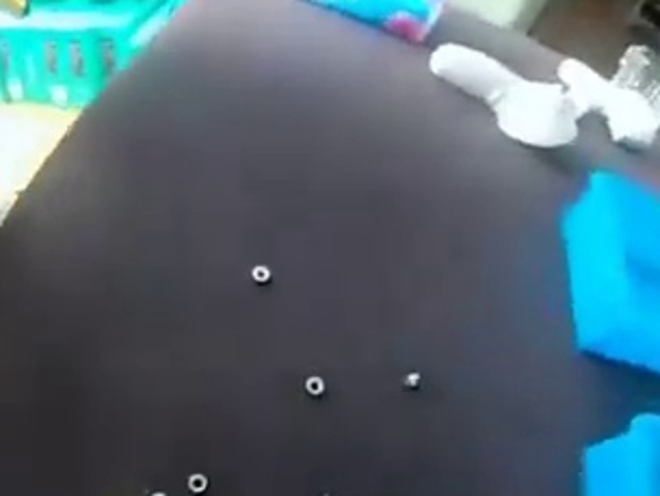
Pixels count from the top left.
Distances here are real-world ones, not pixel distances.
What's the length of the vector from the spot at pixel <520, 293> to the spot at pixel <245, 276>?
I'd say 16.5 cm.

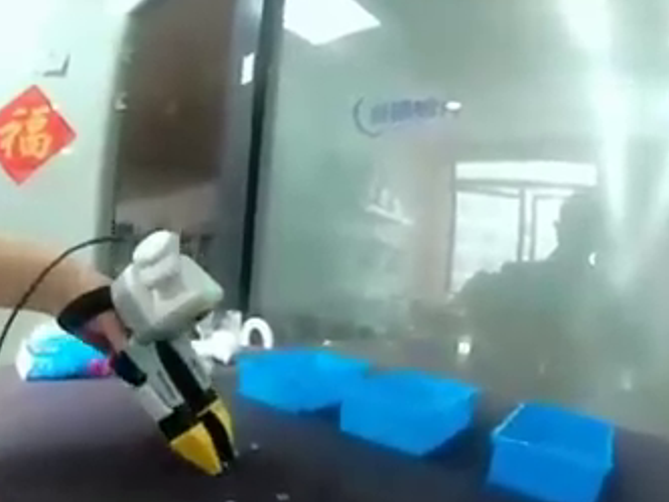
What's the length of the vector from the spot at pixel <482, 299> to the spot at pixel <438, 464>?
I'd say 39.6 cm.

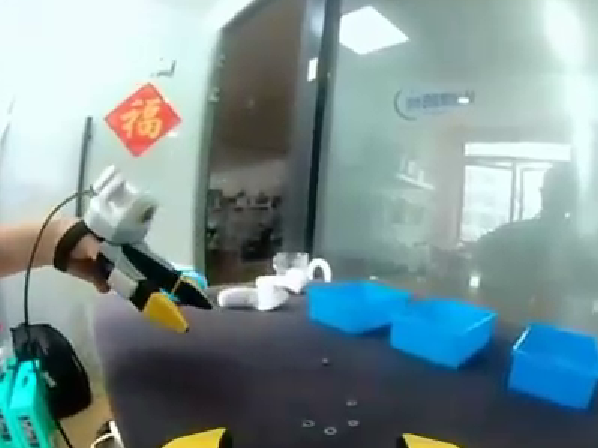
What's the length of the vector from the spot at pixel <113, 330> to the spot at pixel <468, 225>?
I'd say 74.2 cm.

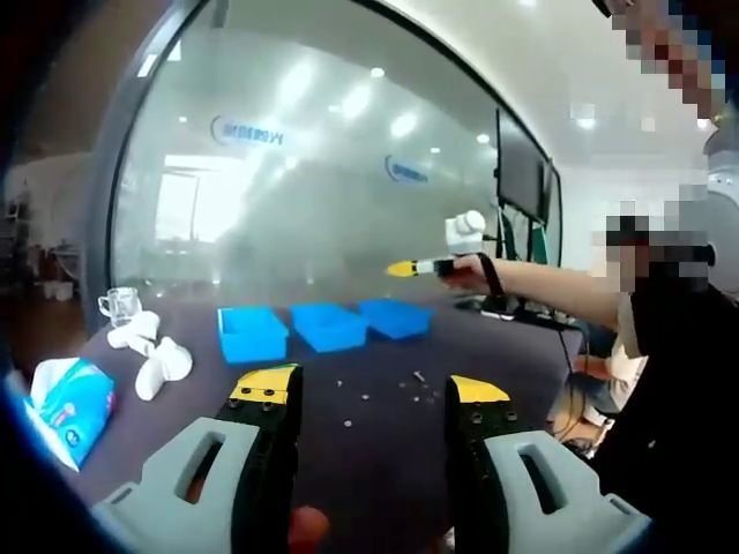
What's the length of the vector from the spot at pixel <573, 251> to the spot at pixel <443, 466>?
I'd say 375.0 cm.

